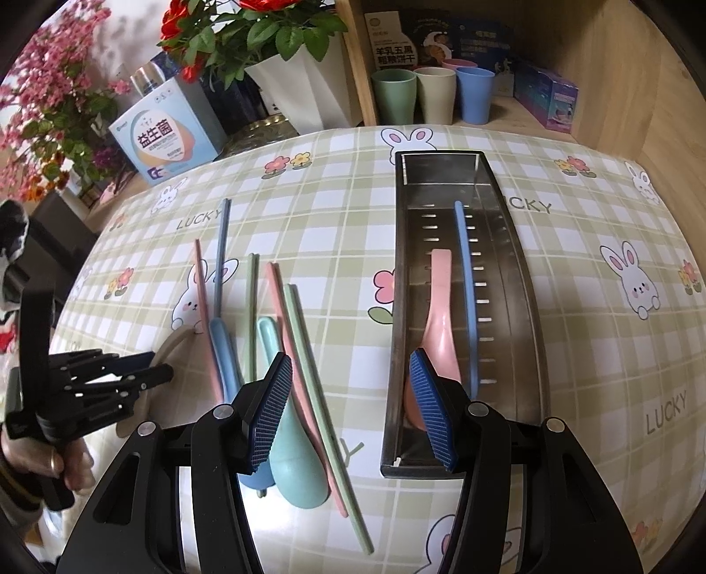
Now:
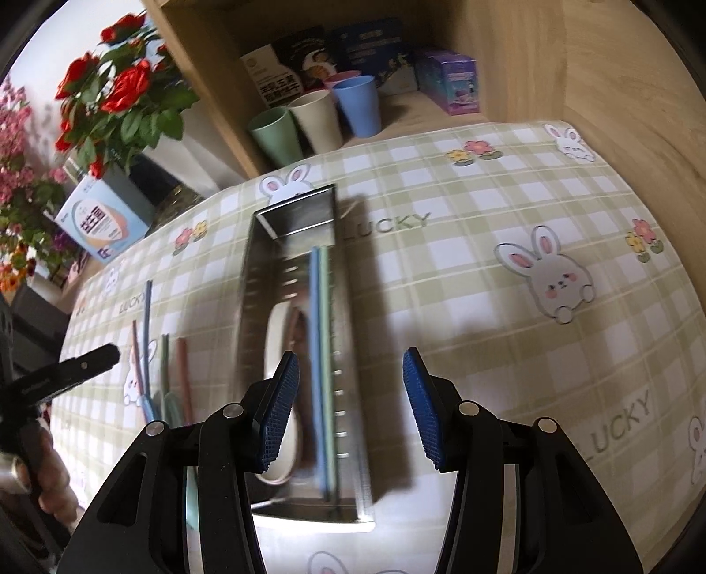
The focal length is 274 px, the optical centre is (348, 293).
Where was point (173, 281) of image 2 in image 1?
[264, 202]
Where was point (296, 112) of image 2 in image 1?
[422, 80]
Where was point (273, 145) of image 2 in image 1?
[394, 102]
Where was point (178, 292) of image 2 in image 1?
[273, 214]
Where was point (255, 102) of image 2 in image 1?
[372, 59]
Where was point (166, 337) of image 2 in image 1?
[255, 256]
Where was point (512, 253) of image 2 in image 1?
[610, 255]
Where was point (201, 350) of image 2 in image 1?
[312, 276]
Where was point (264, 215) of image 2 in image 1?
[407, 158]
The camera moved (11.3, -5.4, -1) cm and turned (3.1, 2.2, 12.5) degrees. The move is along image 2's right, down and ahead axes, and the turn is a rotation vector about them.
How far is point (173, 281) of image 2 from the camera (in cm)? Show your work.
Same point in image 1: (264, 202)
Lens distortion: too large to triangulate
Estimated depth ≈ 33.5 cm
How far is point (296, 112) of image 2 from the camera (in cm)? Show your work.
Same point in image 1: (422, 80)
Lens distortion: too large to triangulate
Estimated depth ≈ 35.3 cm
